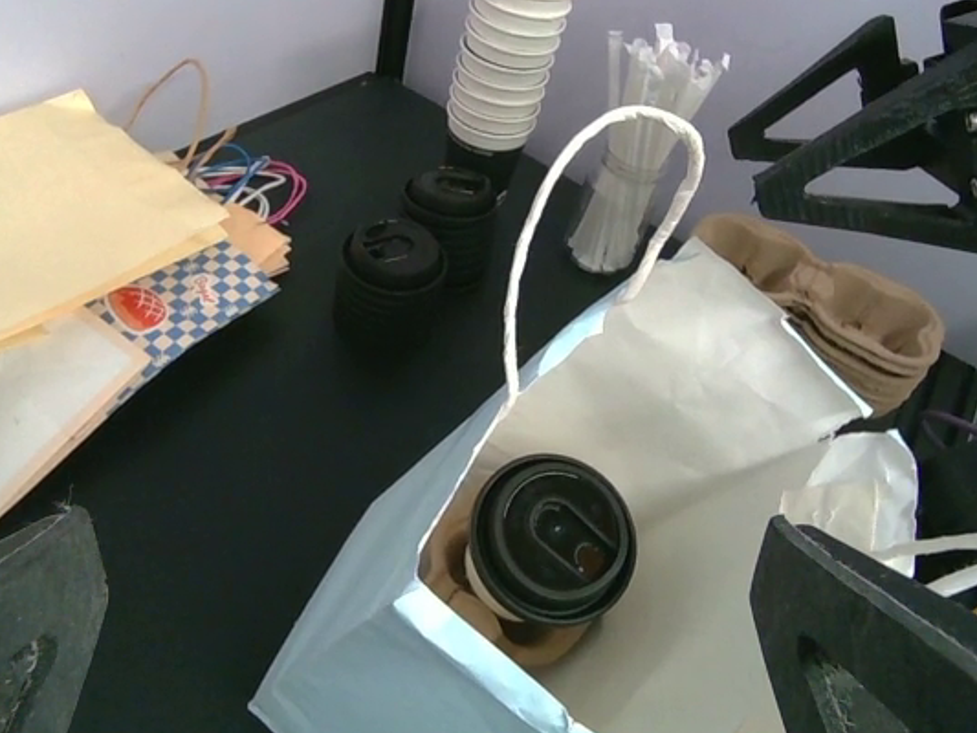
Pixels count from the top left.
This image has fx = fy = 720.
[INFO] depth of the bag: 36.1 centimetres
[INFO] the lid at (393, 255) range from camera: 58.0 centimetres
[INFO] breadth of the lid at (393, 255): 7.8 centimetres
